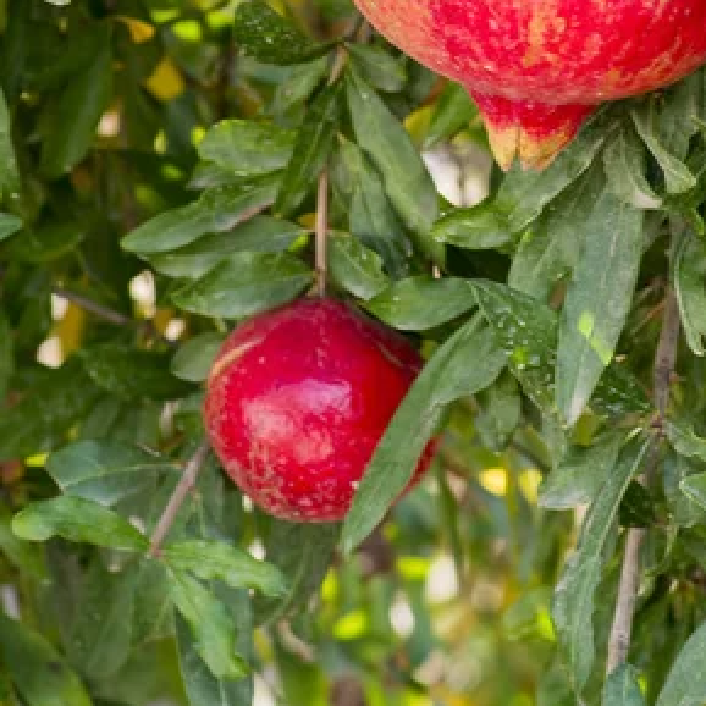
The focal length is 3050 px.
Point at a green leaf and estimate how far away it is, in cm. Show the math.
Location: (592, 567)
Edge pixels: (572, 685), (633, 438)
Apparent size = √((633 - 572)² + (685 - 438)²) = 254 px
Physical size ≈ 5.4 cm
Distance = focal length × physical size / apparent size = 3050 × 5.4 / 254 = 64.8 cm
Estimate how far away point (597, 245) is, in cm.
64.8
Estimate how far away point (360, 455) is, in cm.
69.9
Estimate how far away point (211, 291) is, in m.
0.732
